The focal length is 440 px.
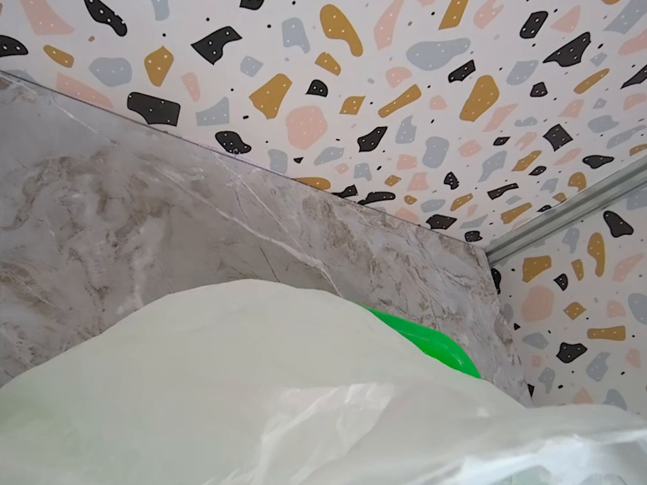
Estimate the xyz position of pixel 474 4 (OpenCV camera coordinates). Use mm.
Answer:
(137, -206, 480)

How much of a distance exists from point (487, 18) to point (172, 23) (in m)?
0.307

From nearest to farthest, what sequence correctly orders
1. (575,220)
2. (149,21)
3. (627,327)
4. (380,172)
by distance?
(149,21) < (380,172) < (627,327) < (575,220)

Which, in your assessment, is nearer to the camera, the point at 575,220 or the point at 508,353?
the point at 508,353

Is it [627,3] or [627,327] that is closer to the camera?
[627,3]

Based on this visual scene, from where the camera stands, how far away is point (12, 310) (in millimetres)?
292

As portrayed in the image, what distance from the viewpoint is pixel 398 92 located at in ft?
1.787

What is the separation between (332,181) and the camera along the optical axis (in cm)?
64.5

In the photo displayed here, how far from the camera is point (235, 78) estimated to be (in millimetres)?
478

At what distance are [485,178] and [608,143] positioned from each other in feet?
0.529

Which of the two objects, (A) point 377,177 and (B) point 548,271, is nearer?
(A) point 377,177

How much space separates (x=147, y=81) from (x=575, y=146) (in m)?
0.580

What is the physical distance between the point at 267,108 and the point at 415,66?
16.5cm

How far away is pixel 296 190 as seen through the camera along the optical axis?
578 mm

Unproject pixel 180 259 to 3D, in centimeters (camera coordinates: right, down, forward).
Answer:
(-14.2, 1.7, 41.2)

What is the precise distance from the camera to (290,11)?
43.6 cm

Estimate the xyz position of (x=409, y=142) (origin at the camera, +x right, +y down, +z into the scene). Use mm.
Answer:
(105, -115, 616)

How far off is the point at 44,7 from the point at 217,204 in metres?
0.219

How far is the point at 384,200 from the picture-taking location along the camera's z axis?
0.709m

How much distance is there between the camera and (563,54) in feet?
1.823

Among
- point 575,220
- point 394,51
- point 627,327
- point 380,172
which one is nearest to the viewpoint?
point 394,51

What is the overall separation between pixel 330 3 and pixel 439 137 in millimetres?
241

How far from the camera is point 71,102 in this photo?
0.416 m
